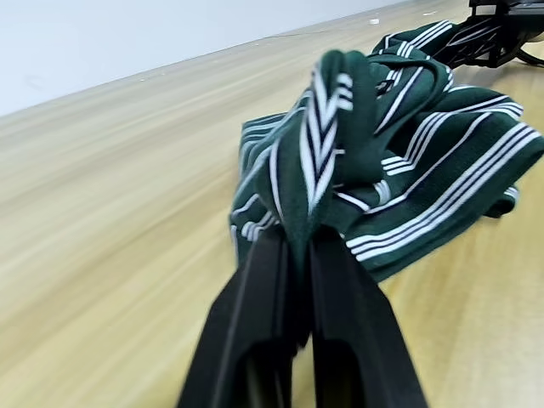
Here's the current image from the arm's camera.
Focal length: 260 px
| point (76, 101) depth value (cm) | 50.6 |
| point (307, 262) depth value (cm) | 7.3 |
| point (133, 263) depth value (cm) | 16.3 |
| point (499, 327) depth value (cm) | 11.2 |
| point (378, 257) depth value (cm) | 13.3 |
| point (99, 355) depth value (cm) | 12.2 |
